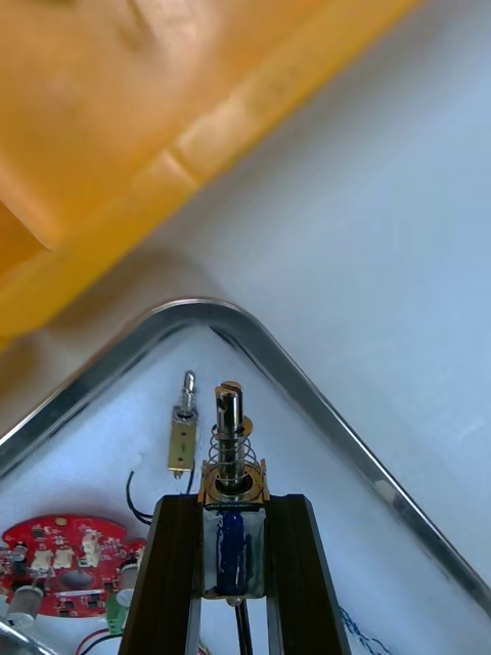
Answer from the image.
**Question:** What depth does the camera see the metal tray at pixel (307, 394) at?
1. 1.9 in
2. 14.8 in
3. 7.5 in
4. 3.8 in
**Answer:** 3

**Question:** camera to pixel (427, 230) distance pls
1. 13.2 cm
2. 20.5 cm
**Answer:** 2

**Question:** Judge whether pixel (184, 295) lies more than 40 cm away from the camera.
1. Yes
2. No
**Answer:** 2

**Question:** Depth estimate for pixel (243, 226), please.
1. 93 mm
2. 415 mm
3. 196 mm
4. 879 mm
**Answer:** 3

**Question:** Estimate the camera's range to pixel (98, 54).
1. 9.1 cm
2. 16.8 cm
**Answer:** 2

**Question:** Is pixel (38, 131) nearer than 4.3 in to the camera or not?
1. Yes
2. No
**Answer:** 2

